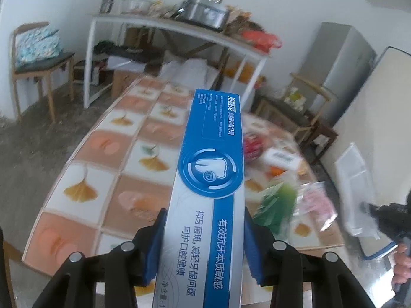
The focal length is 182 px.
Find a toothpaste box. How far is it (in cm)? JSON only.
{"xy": [206, 204], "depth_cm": 11.1}
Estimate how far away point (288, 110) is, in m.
1.31
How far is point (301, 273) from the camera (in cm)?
5.7
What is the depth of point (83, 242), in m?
0.17
